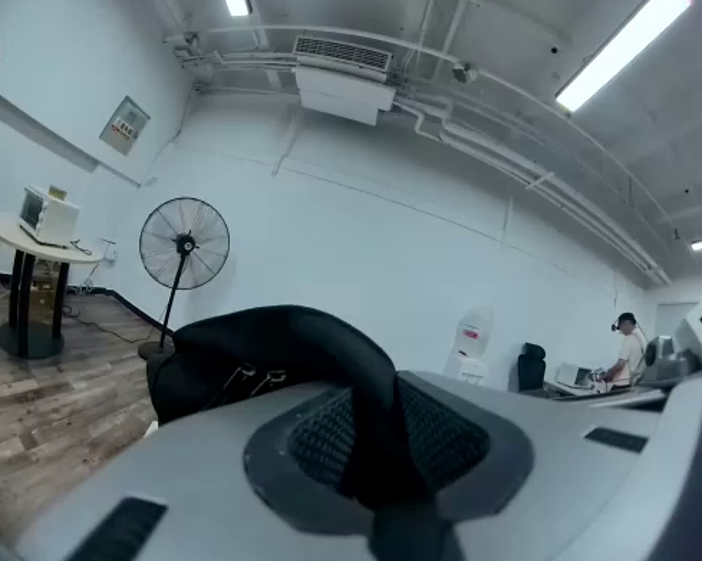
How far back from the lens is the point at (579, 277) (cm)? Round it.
204 centimetres, roughly.
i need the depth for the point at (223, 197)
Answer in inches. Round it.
91 inches, roughly.
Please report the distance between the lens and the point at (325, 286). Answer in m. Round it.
About 2.18 metres from the camera.
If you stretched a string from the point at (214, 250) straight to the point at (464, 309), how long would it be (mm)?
It comes to 2568 millimetres.
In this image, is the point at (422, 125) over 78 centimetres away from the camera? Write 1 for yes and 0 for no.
1
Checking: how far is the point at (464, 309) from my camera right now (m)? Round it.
Roughly 2.10 metres from the viewpoint.
